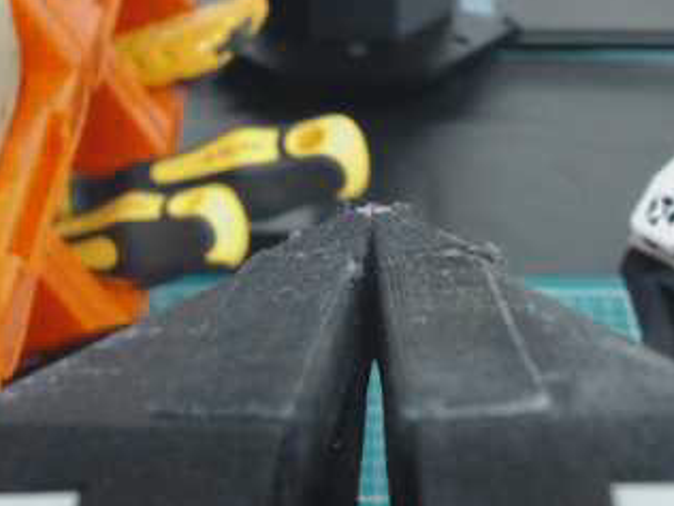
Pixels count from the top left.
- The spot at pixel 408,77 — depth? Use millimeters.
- Approximately 739 mm
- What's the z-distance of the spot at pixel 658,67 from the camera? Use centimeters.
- Approximately 78.7 cm
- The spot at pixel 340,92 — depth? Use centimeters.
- Approximately 74.3 cm
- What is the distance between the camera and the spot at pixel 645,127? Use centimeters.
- Approximately 73.2 cm
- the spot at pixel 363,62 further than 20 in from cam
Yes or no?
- Yes
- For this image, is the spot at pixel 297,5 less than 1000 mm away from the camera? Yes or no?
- Yes
